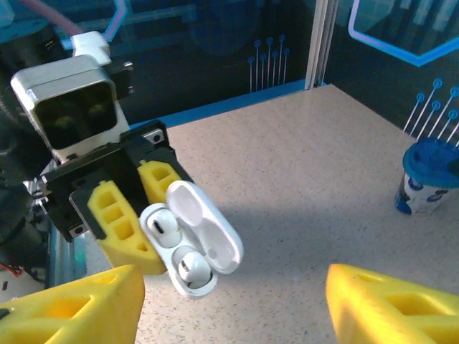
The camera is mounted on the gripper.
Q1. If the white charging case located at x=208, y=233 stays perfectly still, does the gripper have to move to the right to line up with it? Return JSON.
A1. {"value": false}

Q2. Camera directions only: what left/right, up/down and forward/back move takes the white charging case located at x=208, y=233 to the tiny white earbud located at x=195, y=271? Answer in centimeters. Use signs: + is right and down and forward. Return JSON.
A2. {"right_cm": -0.6, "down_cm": 1.8, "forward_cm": -0.9}

